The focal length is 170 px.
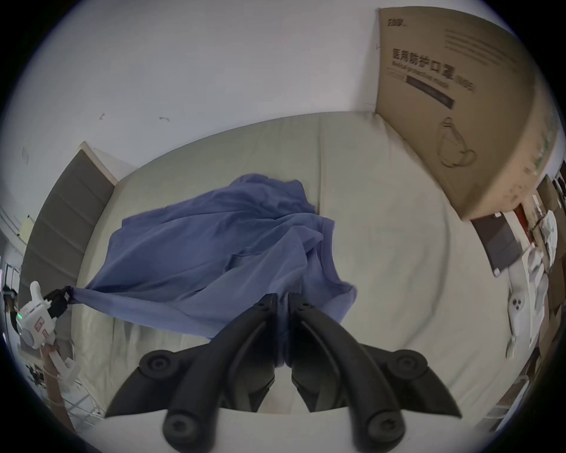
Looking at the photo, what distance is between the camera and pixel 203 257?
0.304 metres

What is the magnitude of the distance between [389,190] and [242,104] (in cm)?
61.8

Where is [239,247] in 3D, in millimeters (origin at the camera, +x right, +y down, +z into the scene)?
(-80, 38, 303)

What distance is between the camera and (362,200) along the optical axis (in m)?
0.329

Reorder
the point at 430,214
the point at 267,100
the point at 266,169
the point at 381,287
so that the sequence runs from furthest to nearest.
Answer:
the point at 267,100 > the point at 266,169 > the point at 430,214 > the point at 381,287

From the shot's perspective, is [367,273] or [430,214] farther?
[430,214]

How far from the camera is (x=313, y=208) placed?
331 mm

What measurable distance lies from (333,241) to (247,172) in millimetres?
290

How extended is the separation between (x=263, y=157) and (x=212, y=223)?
0.248 meters

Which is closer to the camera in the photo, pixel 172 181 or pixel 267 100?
pixel 172 181

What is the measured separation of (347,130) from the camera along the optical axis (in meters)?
0.485

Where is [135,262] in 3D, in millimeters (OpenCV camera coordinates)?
(-340, 84, 286)

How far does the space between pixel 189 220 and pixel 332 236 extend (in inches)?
11.89

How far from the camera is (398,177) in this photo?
348 mm

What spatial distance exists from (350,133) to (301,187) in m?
0.305

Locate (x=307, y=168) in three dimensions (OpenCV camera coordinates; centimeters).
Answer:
(6.1, -14.4, 40.3)

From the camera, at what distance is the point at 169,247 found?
0.318 meters

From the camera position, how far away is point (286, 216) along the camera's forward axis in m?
0.311

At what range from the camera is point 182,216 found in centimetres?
36.7

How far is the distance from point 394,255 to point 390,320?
11.3 centimetres

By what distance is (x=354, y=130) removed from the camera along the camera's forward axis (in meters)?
0.479

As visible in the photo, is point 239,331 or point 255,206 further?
point 255,206

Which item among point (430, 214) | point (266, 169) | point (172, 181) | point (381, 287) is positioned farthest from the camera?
point (172, 181)
